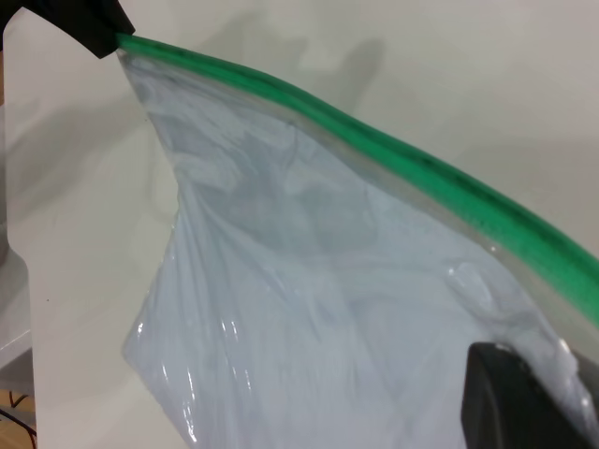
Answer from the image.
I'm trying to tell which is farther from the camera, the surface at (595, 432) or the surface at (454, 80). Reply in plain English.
The surface at (454, 80) is the farther one.

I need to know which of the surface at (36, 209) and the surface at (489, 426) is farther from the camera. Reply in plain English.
I'd go with the surface at (36, 209).

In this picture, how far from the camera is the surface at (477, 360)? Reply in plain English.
Its depth is about 115mm.

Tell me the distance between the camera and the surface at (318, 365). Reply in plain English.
Somewhere near 258mm.

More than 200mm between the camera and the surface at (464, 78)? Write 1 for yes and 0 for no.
1

